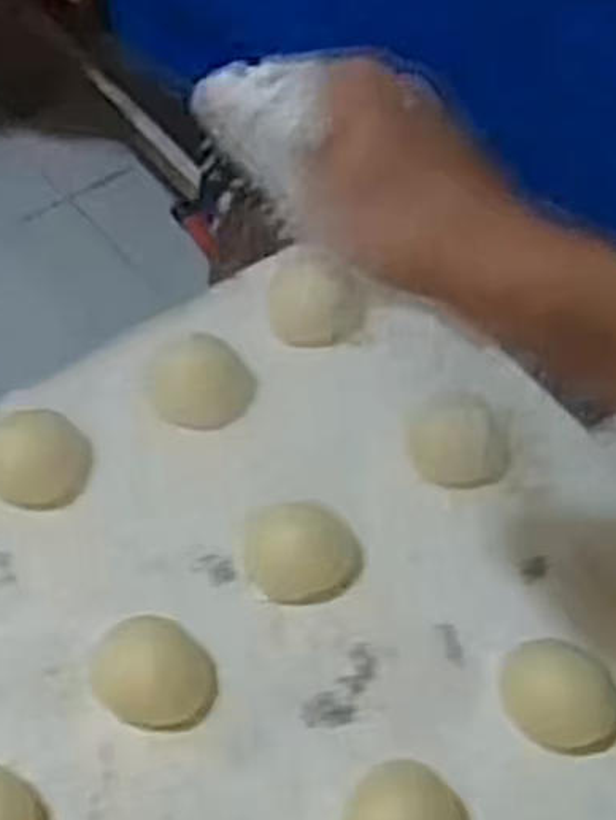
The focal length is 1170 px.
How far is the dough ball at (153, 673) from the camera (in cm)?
52.4
